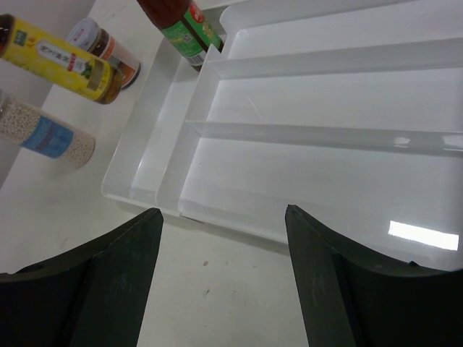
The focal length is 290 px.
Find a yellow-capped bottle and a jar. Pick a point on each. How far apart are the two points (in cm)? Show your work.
Yellow-capped bottle: at (27, 46), depth ≈ 23.8 cm
Jar: at (87, 35), depth ≈ 39.1 cm
Gap across the image ≈ 9.0 cm
Depth gap = 39.1 - 23.8 = 15.3 cm
Total distance = sqrt(gap across the image^2 + depth gap^2) = sqrt(9.0^2 + 15.3^2) = 17.8 cm
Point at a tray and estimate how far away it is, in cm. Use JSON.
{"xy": [325, 111], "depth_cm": 27.8}
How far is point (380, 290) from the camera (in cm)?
5.5
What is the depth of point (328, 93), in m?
0.283
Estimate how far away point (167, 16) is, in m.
0.304
